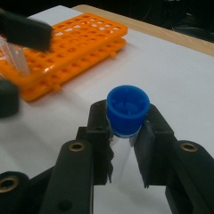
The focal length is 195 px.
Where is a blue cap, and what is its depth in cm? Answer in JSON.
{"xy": [127, 106], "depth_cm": 8.8}
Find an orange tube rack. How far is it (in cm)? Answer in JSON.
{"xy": [79, 42], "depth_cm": 34.3}
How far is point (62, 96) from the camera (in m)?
0.313
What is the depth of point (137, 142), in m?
0.092
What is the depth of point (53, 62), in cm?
29.8
